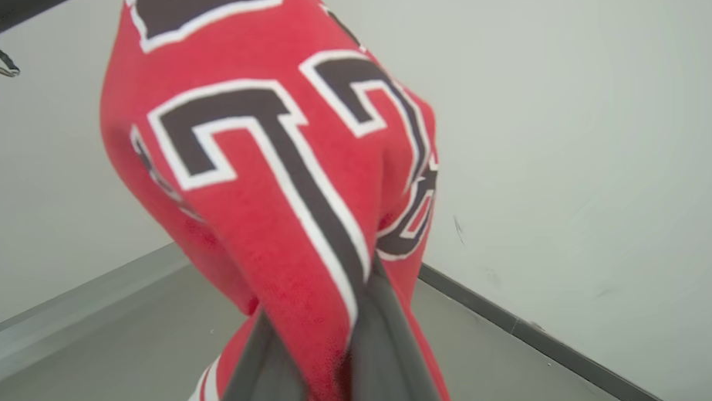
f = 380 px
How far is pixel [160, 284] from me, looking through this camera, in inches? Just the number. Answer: 34.7
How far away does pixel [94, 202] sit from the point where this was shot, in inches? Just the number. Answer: 25.7
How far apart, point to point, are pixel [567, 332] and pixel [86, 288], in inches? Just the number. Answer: 36.2
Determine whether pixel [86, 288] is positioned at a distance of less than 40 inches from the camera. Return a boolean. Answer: True
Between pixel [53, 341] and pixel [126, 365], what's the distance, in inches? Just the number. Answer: 6.7
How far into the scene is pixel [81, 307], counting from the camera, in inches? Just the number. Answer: 27.3
